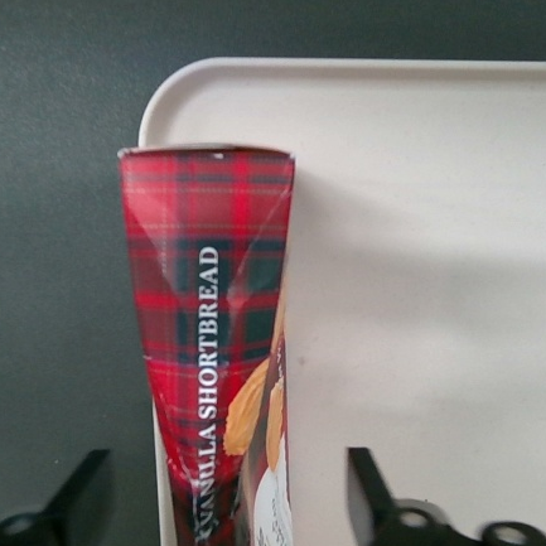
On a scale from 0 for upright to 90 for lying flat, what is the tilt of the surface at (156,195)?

About 71 deg

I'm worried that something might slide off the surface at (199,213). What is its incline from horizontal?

About 5 deg

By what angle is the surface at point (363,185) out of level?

About 0 deg

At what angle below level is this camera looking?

About 81 deg

